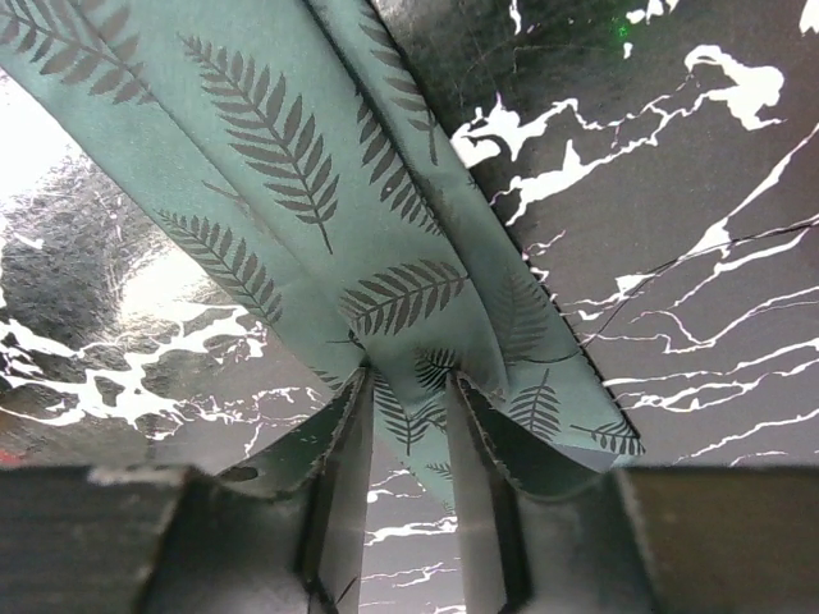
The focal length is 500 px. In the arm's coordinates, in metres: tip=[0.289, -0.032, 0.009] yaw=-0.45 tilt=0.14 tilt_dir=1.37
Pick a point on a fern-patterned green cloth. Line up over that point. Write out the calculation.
Fern-patterned green cloth: at (269, 128)
Going straight down, the gripper lands at: (408, 377)
Gap right in the picture ≈ -0.027 m
Gap up in the picture ≈ 0.075 m
Picture right, in the arm's axes = (cos(yaw), sin(yaw)) = (cos(-0.45), sin(-0.45)) = (0.900, -0.435)
Picture up, in the arm's axes = (-sin(yaw), cos(yaw)) = (0.435, 0.900)
Move = gap right × picture right + gap up × picture up = -0.027 × (0.900, -0.435) + 0.075 × (0.435, 0.900) = (0.008, 0.079) m
Goal = tip + move = (0.289, -0.032) + (0.008, 0.079) = (0.297, 0.047) m
Length of the move = √(0.008² + 0.079²) = 0.079 m
Lined up already (within 0.02 m)? 0.079 ≥ 0.02, so no
